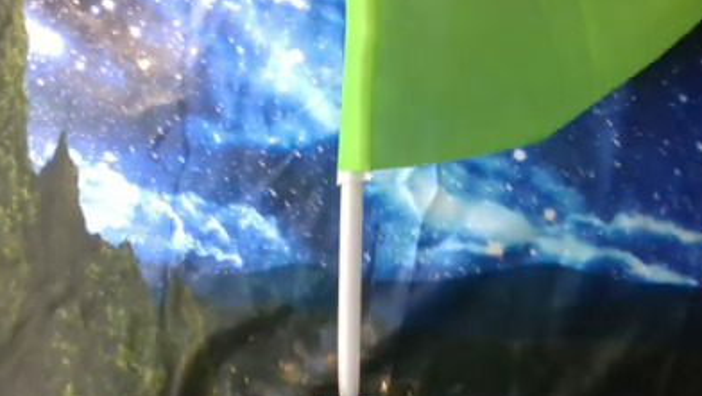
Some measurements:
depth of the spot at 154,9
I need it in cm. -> Looks like 64.8 cm.
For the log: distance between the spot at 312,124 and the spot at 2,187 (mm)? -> Around 274 mm.
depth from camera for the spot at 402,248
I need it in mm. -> Approximately 644 mm.
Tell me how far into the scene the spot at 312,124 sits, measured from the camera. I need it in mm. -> It's 642 mm away.
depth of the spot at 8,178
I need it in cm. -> About 69.2 cm from the camera.
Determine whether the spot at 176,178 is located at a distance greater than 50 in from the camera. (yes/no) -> No
